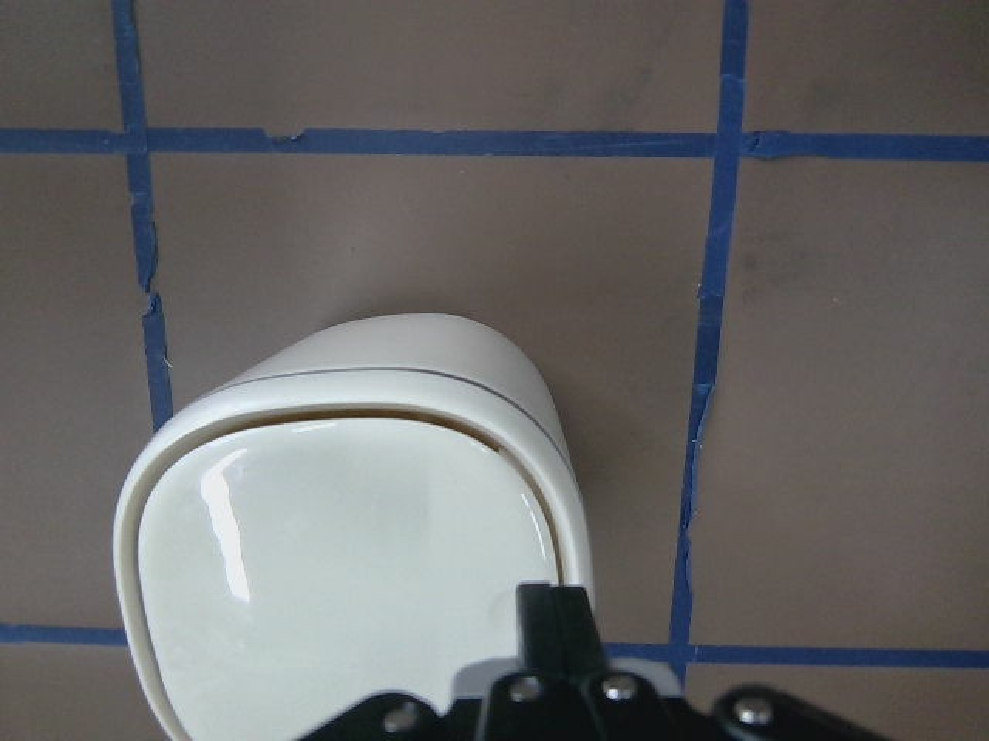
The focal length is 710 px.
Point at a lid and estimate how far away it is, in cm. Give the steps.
Location: (331, 562)
Endpoints: (144, 606), (551, 532)
Span in pixels = √((551 − 144)² + (606 − 532)²) = 414 px
Real span ≈ 11.2 cm
Depth = focal length × real span / span in pixels = 710 × 11.2 / 414 = 19.2 cm
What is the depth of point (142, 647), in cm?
19.8
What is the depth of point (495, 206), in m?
0.300
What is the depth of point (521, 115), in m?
0.290
